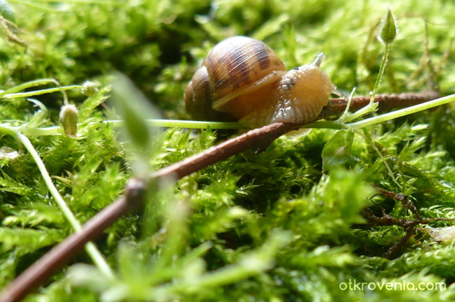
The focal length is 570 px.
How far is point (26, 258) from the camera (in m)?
0.081
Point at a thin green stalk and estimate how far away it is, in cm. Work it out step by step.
Position in the image: (65, 207)
Endpoints: (17, 132), (110, 277)
Span in pixels = √((110 - 17)² + (277 - 132)²) = 172 px
Physical span ≈ 2.3 cm
Depth = focal length · physical span / span in pixels = 570 · 2.3 / 172 = 7.6 cm
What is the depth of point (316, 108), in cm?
9.9
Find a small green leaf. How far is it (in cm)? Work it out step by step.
Position in the image: (136, 120)
Endpoints: (122, 74), (149, 170)
Span in pixels = √((149 - 122)² + (170 - 74)²) = 100 px
Physical span ≈ 1.2 cm
Depth = focal length · physical span / span in pixels = 570 · 1.2 / 100 = 6.8 cm
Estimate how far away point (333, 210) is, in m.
0.078
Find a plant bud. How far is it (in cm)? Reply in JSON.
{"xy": [388, 29], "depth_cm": 9.1}
